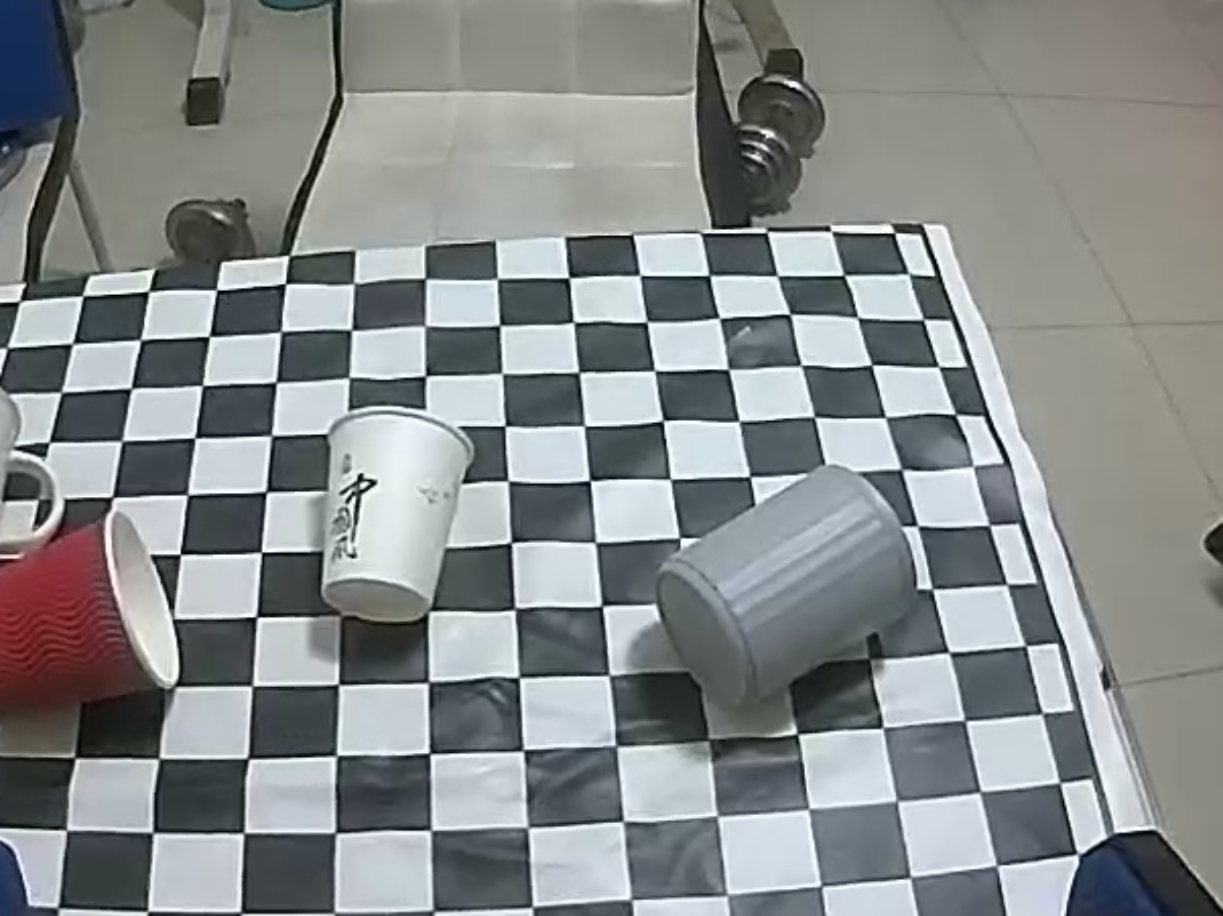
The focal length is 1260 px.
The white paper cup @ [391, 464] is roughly 6.2 cm across.
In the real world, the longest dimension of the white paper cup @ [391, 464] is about 10.4 cm.
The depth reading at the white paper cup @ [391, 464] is 61.2 cm.
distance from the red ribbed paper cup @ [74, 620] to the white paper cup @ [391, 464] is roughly 17.1 cm
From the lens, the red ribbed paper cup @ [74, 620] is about 54.0 cm away.
